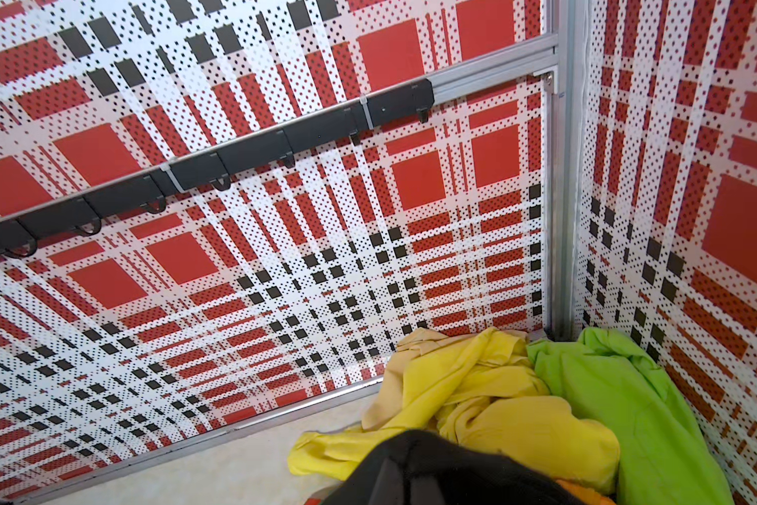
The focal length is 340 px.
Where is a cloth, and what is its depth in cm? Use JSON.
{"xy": [601, 372], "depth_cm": 43.2}
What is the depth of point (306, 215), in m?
0.491
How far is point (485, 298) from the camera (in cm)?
63.7
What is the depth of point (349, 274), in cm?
56.5
